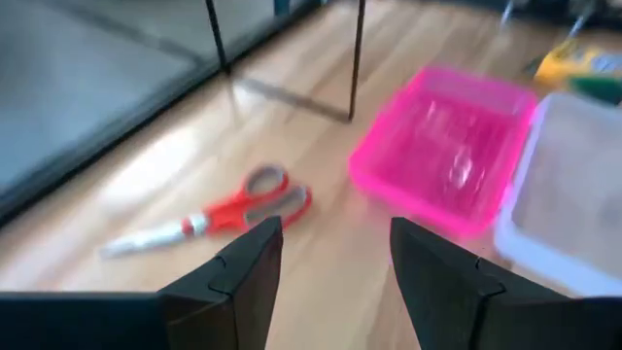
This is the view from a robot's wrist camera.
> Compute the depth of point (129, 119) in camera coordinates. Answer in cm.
Close to 37.7 centimeters.
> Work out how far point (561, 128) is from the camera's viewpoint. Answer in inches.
13.9 inches, roughly.
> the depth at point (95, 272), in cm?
That's 26.3 centimeters.
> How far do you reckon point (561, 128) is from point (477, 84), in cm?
Around 10.4 centimeters.
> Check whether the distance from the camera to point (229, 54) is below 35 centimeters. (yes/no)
No.
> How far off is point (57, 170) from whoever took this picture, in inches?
That's 12.8 inches.
